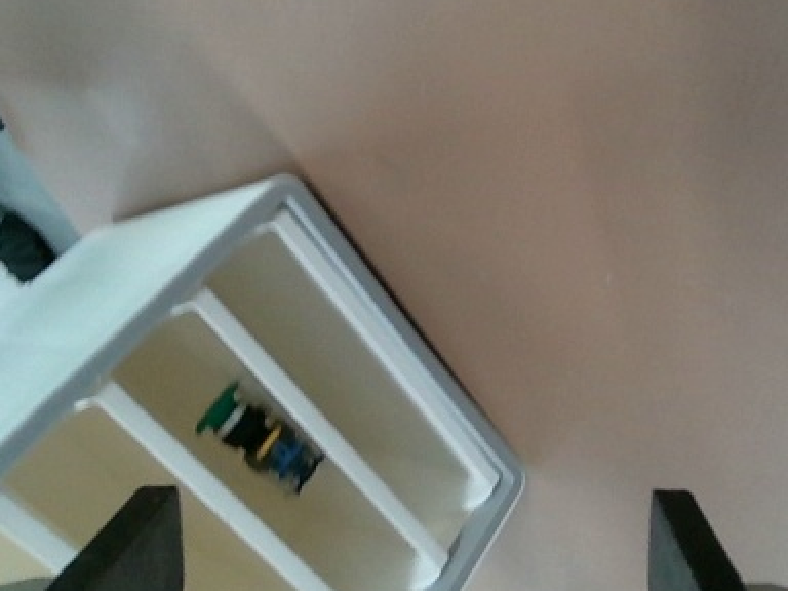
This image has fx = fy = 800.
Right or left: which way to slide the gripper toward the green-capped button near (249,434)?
Hmm, left.
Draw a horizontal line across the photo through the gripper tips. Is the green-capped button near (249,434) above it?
Yes.
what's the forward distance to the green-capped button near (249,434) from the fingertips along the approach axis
About 0.335 m, forward only.
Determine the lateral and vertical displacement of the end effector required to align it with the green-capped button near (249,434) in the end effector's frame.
Shift 0.129 m left and 0.096 m down.
